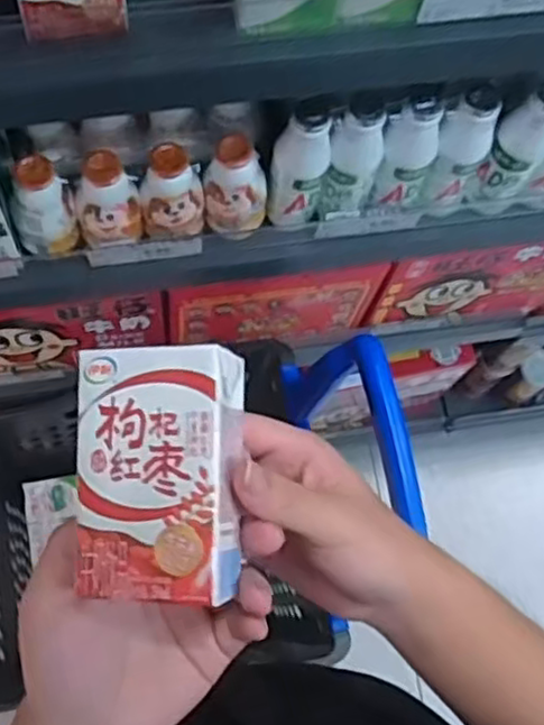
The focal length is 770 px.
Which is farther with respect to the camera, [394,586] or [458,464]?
[458,464]

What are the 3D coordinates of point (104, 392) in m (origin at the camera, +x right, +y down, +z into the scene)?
(-0.071, 0.013, 0.327)

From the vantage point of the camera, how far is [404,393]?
1.25 metres

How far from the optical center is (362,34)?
55.5 centimetres

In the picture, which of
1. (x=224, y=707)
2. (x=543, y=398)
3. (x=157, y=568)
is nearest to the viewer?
(x=157, y=568)

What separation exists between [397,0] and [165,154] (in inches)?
9.09

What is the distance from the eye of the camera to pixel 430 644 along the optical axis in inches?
14.56

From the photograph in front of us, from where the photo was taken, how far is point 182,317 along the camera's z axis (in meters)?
0.92

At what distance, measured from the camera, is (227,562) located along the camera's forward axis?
32.0 centimetres

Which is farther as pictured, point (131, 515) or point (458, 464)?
point (458, 464)

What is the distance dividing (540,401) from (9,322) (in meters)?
0.98

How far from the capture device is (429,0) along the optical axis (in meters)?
0.52

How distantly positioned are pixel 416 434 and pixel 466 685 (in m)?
1.07

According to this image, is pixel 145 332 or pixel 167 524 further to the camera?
pixel 145 332

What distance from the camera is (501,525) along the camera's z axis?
149.3cm

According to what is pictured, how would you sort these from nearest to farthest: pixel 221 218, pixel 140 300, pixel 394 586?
pixel 394 586 < pixel 221 218 < pixel 140 300

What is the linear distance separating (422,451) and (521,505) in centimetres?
23.6

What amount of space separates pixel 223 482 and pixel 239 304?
598mm

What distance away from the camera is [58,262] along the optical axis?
2.518 ft

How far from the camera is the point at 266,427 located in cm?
37.3

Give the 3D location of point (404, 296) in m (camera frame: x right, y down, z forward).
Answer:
(0.161, -0.077, 0.984)

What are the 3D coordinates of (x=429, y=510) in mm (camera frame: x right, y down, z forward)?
(298, 284, 1483)

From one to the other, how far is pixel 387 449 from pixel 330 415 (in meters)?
0.62
